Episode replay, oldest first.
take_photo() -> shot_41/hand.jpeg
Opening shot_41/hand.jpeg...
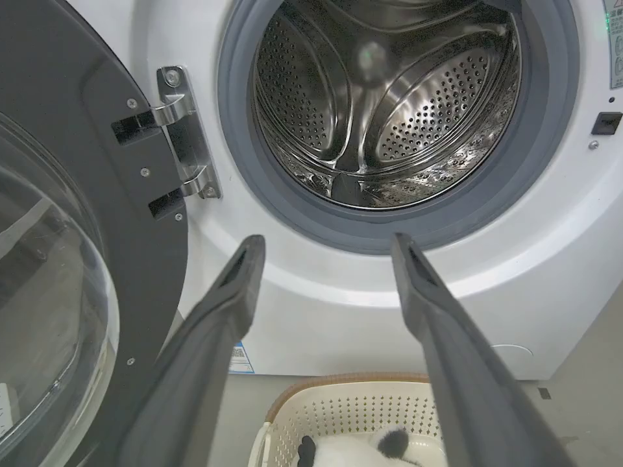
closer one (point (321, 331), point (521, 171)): Point (521, 171).
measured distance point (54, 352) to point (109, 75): 0.24 metres.
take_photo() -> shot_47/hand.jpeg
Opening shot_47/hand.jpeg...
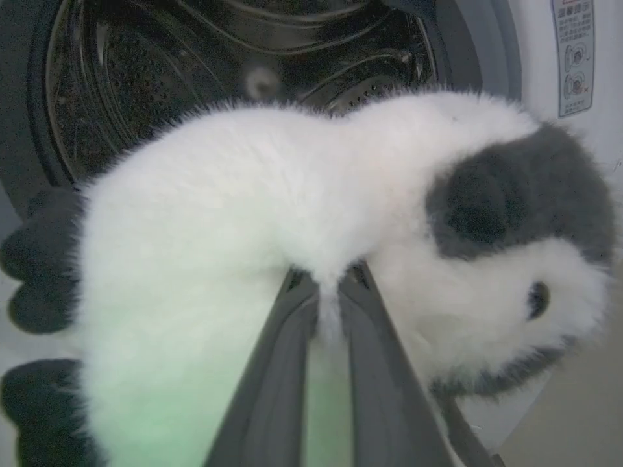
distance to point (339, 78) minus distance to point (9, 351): 0.27 metres.
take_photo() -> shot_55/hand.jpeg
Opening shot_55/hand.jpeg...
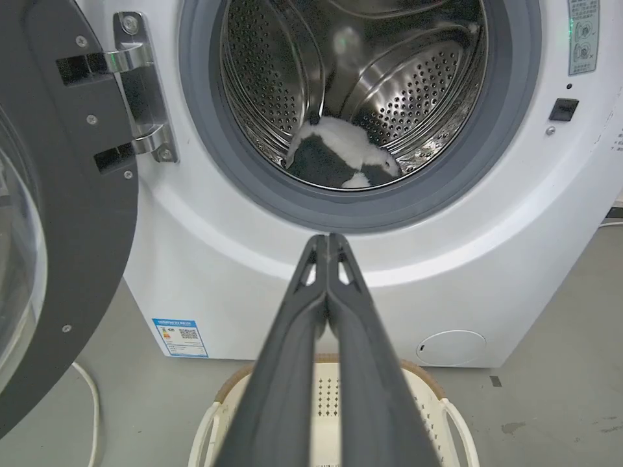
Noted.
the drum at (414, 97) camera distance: 0.64 metres.
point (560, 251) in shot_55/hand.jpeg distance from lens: 0.37 metres.
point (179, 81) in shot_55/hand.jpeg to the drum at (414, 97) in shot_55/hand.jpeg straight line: 0.50 metres.
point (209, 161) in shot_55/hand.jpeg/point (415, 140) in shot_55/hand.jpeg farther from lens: Point (415, 140) in shot_55/hand.jpeg.
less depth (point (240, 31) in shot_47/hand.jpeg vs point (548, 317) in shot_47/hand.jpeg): Point (548, 317) in shot_47/hand.jpeg.
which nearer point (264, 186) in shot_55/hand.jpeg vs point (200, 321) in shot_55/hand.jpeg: Point (264, 186) in shot_55/hand.jpeg.
